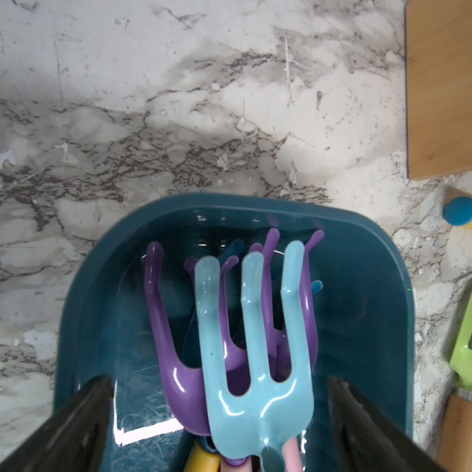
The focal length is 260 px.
Where does the dark teal storage box at pixel (367,286) sit laterally compared with the fingertips?
8.5 centimeters right, roughly.

How far away along the pointing direction is the dark teal storage box at pixel (367,286) from the gripper fingertips?
It's 6.0 centimeters.

